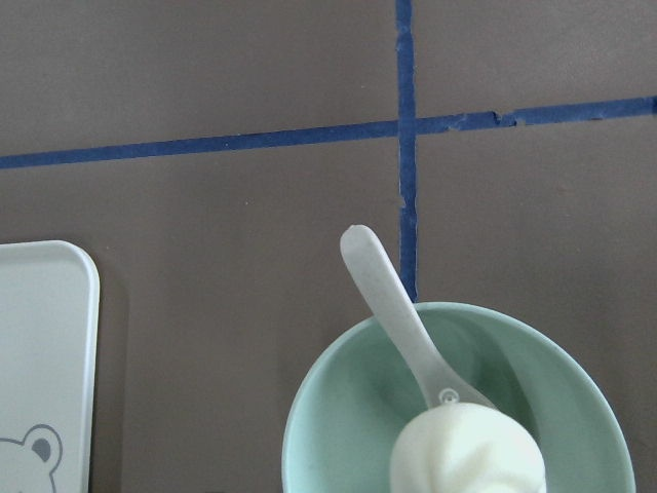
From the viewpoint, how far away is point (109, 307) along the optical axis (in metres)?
0.306

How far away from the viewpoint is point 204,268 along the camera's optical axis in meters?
0.293

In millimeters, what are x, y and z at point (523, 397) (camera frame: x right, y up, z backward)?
(89, -70, -218)

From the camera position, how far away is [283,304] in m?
0.277

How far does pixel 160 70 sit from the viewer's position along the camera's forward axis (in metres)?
0.325

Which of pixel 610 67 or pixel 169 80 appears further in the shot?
pixel 169 80

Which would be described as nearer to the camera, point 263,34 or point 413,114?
point 413,114

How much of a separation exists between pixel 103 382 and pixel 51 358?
1.64 inches

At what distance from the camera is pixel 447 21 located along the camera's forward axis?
27.8cm

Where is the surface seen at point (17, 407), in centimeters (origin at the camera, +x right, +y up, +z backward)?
(-20.4, -10.6, -30.9)

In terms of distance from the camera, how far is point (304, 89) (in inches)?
11.59

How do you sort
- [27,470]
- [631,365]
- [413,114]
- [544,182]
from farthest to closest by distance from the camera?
1. [27,470]
2. [413,114]
3. [544,182]
4. [631,365]

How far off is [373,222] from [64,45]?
0.894 ft

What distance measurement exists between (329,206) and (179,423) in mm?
156

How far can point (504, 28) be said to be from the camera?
0.268 metres

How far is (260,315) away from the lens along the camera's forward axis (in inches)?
10.99

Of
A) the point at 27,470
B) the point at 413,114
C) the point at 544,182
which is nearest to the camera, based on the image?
the point at 544,182

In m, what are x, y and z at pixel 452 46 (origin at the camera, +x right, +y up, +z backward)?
(0.071, 0.115, -0.275)

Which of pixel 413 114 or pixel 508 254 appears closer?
pixel 508 254

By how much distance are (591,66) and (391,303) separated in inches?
6.77

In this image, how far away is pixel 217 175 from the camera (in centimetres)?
30.1

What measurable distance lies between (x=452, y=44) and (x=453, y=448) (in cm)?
21.7

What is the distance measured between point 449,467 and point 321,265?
5.17 inches
